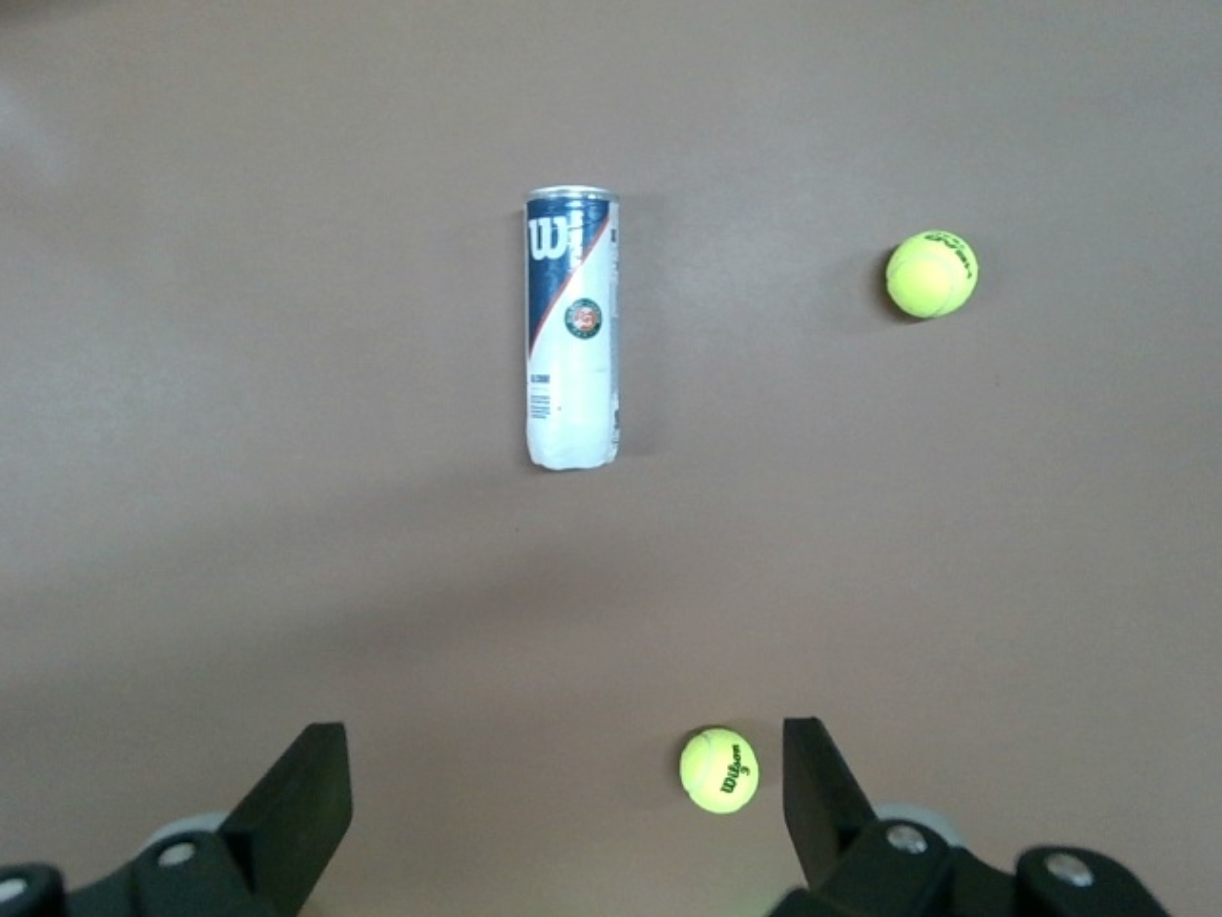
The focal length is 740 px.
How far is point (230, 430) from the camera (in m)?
0.64
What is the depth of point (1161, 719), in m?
0.68
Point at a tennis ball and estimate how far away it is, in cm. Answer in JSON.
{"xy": [930, 268], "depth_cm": 56.1}
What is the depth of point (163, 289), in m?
0.63
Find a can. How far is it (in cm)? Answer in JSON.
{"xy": [569, 218], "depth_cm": 54.3}
